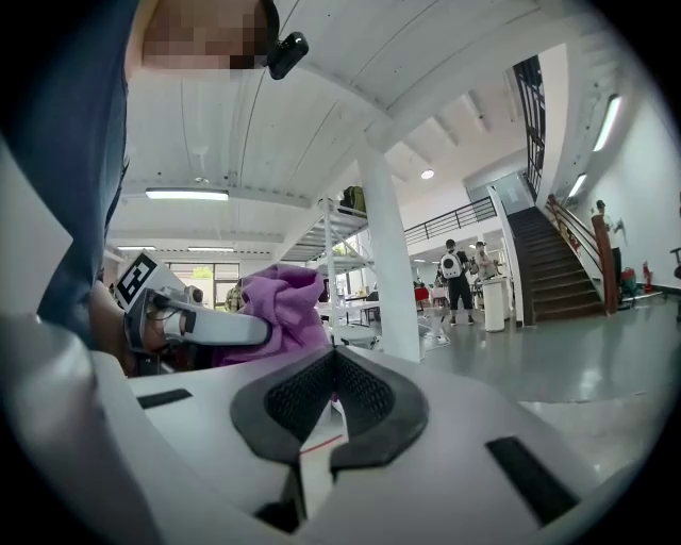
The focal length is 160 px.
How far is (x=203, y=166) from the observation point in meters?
1.476

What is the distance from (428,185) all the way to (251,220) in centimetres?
734.8

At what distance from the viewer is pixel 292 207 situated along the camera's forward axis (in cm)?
266.3

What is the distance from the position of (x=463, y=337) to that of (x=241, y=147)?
151.73 inches

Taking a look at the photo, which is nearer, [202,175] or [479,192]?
[202,175]

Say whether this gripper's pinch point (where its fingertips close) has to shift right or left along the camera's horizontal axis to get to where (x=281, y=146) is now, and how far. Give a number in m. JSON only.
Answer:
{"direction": "left", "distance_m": 0.684}

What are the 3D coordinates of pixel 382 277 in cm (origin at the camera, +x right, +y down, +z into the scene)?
(37.8, 7.5, 136.8)

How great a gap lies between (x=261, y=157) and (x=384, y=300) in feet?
7.279

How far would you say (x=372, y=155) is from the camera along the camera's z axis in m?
1.476

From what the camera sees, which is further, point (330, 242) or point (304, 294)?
point (330, 242)

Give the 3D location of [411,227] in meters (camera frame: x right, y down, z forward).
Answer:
(3.515, -2.021, 7.313)

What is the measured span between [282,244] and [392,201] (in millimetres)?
3836

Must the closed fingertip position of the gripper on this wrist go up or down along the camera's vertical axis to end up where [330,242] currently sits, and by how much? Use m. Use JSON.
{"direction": "up", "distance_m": 0.267}

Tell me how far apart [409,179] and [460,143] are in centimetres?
278.8

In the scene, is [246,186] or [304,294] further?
[246,186]

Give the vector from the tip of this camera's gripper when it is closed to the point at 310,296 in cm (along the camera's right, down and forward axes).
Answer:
(-2.1, -2.6, 4.7)

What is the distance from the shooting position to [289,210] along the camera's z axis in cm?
312.2

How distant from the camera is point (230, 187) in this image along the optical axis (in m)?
2.083

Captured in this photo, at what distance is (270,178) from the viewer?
2115mm

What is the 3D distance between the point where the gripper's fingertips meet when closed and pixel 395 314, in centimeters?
130.8

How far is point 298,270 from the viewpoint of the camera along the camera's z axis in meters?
0.170

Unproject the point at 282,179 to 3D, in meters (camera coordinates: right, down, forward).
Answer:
(-0.858, -1.356, 2.181)

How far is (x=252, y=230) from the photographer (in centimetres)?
377.8

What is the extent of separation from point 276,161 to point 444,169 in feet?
23.596

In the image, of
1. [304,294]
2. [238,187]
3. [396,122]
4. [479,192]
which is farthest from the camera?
[479,192]

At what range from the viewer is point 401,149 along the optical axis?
4925 mm

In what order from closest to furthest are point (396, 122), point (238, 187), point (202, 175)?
point (396, 122) → point (202, 175) → point (238, 187)
